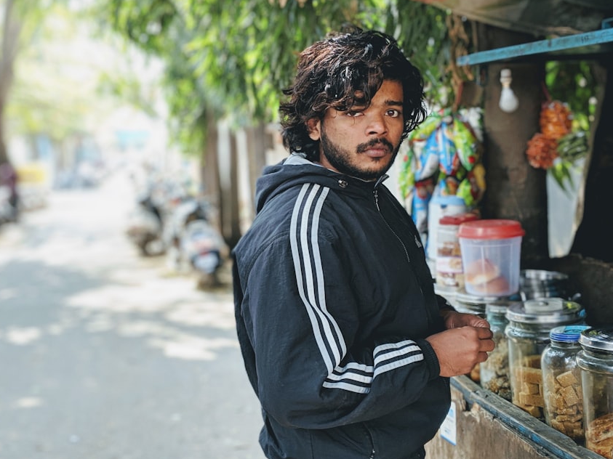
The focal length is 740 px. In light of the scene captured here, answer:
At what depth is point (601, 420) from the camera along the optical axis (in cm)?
218

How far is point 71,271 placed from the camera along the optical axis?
1187cm

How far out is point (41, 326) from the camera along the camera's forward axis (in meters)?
8.24

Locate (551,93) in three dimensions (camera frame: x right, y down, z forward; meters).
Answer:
(1.45, -0.81, 4.39)

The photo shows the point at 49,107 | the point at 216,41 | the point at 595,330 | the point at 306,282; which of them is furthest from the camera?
the point at 49,107

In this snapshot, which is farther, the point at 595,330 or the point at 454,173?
the point at 454,173

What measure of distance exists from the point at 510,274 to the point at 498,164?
0.59 meters

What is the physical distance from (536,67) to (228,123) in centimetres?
582

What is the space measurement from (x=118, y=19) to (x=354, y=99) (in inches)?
223

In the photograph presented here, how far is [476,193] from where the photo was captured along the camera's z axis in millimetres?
3262

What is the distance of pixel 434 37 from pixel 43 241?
14.4 metres

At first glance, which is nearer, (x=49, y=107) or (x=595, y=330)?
(x=595, y=330)

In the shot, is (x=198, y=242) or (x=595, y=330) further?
(x=198, y=242)

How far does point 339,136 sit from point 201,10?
3.95m

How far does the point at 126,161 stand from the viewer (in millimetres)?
49878

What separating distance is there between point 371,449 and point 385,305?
369 millimetres

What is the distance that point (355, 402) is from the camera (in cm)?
174

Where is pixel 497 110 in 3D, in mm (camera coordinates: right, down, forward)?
(845, -529, 3277)

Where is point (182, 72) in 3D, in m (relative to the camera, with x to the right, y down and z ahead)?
(-1.65, -2.08, 9.76)

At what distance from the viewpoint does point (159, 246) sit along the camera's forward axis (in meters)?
13.2

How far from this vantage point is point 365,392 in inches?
68.7

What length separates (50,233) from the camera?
59.2 ft

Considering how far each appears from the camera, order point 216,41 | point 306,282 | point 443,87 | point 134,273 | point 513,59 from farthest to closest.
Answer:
point 134,273 > point 216,41 > point 443,87 > point 513,59 > point 306,282
